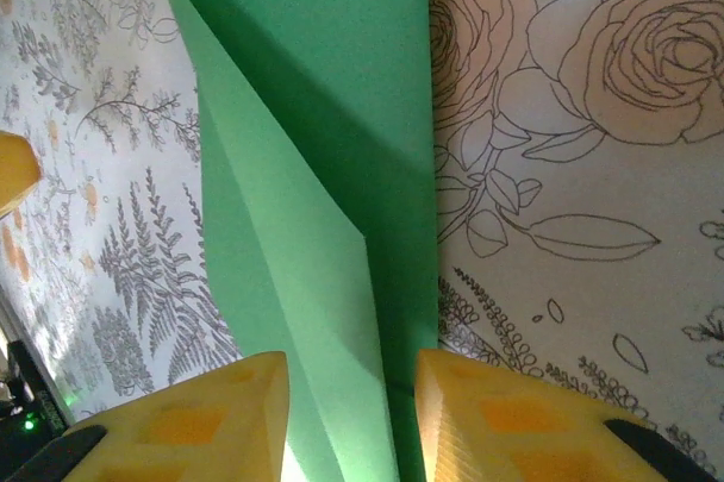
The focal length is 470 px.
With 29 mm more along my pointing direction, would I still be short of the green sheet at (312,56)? Yep
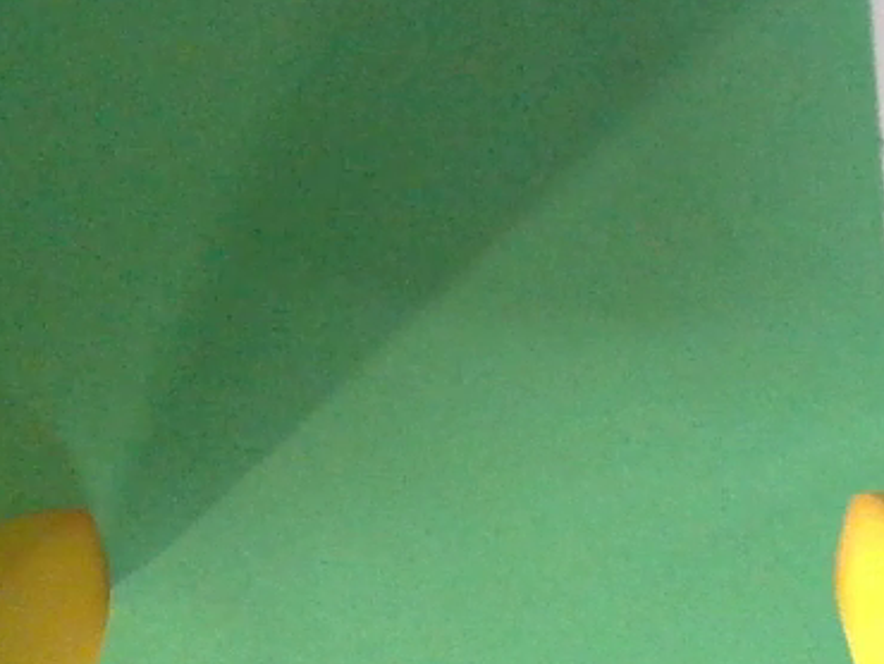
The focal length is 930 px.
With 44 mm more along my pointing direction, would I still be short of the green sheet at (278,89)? Nope
